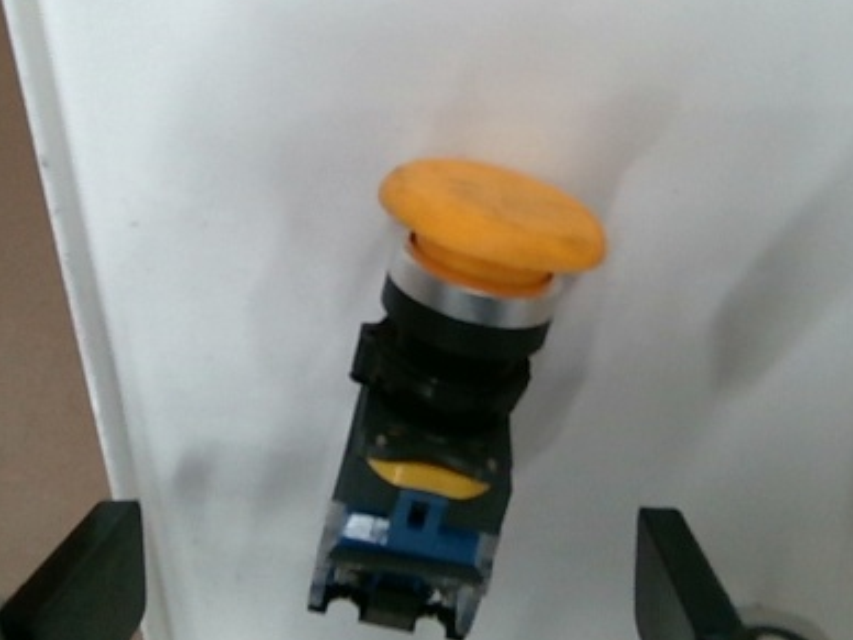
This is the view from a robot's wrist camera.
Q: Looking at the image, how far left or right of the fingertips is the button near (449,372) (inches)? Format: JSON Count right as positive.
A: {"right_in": 0.4}
